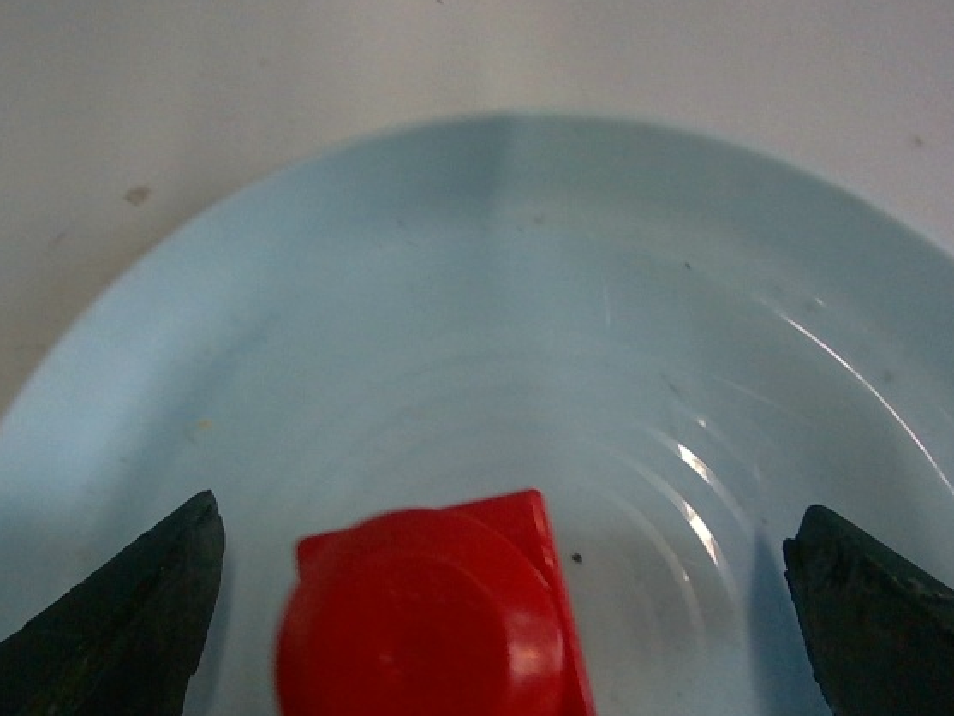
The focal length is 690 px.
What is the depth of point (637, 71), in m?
0.16
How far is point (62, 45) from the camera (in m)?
0.18
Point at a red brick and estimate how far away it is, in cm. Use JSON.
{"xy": [432, 631], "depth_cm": 6.8}
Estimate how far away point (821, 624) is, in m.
0.09
